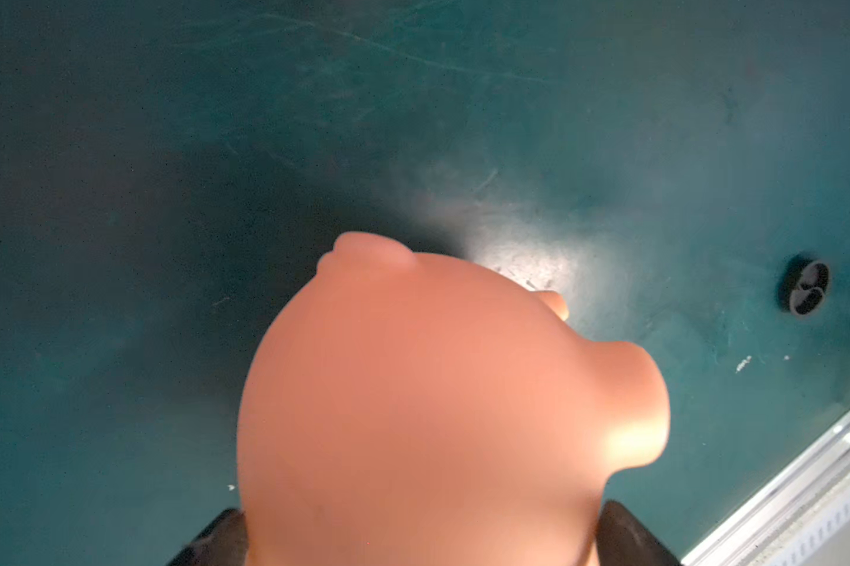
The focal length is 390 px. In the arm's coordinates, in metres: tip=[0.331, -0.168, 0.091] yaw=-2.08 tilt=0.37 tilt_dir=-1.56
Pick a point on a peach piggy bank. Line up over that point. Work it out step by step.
Peach piggy bank: pixel (440, 426)
Going straight down, the gripper lands at: (421, 499)
Error right in the image ≈ 0.002 m
Error up in the image ≈ 0.024 m
Image right, in the arm's axes = (cos(yaw), sin(yaw)) = (cos(-2.08), sin(-2.08)) = (-0.487, -0.873)
Image up, in the arm's axes = (-sin(yaw), cos(yaw)) = (0.873, -0.487)
Move = error right × image right + error up × image up = 0.002 × (-0.487, -0.873) + 0.024 × (0.873, -0.487) = (0.020, -0.013) m
Target = tip + move = (0.331, -0.168) + (0.020, -0.013) = (0.351, -0.181) m
Length of the move = √(0.020² + (-0.013)²) = 0.024 m
Already lined up (within 0.02 m)? 0.024 ≥ 0.02, so no
